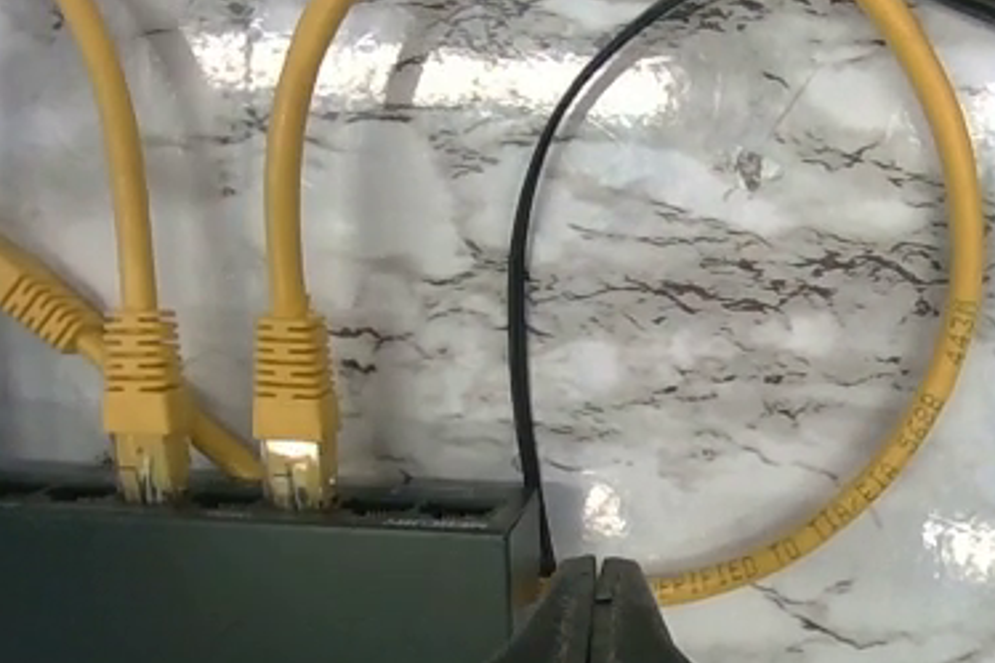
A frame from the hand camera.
Side to side, the width of the yellow plug located at (296, 416) is about 1.4 centimetres.
The overall length of the yellow plug located at (296, 416) works out to 3.4 centimetres.
